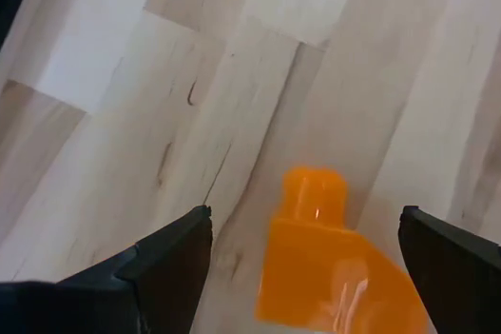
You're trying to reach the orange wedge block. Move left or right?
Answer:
Horizontally, the orange wedge block is offset from the gripper to the right.
